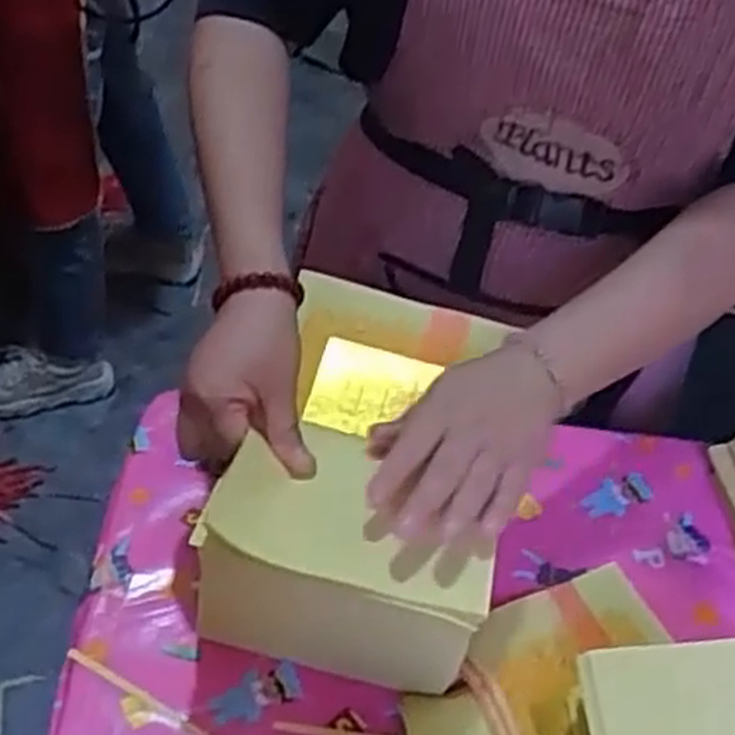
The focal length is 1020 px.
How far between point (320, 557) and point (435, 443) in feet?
0.300

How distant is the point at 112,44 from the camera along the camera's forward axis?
56.67 inches

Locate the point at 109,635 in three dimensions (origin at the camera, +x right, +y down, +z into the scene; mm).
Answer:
(-168, 174, 652)

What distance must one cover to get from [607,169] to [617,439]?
0.216 meters

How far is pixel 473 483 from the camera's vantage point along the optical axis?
0.558 meters

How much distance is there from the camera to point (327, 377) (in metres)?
0.658

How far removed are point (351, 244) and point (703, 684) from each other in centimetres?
43.8

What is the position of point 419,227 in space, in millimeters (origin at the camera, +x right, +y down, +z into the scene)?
(41, -110, 803)

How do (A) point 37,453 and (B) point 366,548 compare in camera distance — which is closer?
(B) point 366,548

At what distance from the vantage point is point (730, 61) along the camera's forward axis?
0.661 m

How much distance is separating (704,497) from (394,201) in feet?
1.084

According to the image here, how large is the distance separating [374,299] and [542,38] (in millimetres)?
198

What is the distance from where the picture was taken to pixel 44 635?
4.554 ft

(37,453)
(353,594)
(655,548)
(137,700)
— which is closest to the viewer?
(353,594)

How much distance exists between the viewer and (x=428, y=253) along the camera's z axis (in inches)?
31.70

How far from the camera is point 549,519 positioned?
2.475 feet

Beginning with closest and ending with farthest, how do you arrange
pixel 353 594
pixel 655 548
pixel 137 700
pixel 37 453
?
pixel 353 594
pixel 137 700
pixel 655 548
pixel 37 453

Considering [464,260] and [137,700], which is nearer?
[137,700]

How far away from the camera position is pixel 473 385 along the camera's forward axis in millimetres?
607

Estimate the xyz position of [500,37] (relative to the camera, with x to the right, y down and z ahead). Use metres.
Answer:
(0.087, -0.217, 0.677)

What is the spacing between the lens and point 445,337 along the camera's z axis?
2.233ft

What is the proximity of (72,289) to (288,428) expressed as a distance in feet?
4.143

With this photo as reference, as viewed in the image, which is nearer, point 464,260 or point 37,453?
point 464,260
